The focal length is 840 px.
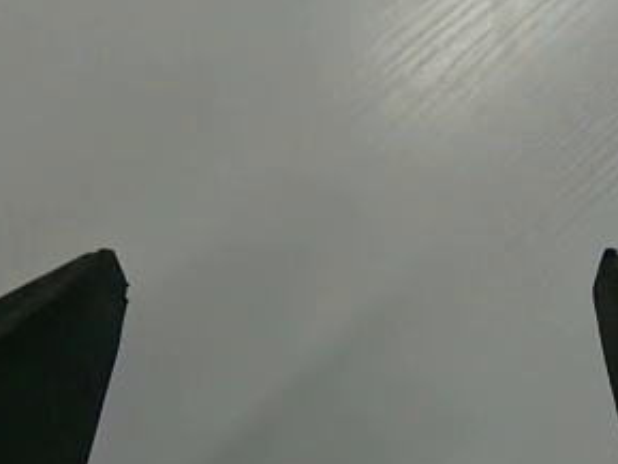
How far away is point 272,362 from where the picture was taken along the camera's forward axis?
36.0 cm

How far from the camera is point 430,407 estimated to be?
358 millimetres

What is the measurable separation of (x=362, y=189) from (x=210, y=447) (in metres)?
0.126

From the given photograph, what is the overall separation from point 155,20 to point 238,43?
36 millimetres

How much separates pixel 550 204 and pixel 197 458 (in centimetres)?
18.3

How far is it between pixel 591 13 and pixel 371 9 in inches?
3.68

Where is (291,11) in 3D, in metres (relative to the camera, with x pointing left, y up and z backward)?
(0.007, 0.092, -0.346)

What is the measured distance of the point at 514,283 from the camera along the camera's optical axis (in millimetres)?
351

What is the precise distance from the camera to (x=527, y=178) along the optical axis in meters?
0.347

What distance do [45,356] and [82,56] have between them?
0.252 metres

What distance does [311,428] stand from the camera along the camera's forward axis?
362mm

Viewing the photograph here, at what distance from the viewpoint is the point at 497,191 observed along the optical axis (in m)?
0.348

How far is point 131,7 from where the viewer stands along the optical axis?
0.349 m

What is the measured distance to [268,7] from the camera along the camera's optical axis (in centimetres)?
34.6

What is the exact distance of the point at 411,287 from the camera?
13.94 inches

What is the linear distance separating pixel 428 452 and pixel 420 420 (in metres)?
0.014

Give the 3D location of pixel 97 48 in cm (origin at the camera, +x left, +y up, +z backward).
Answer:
(8.7, 7.6, -35.2)

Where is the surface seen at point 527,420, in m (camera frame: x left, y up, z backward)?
(-0.093, -0.080, -0.357)
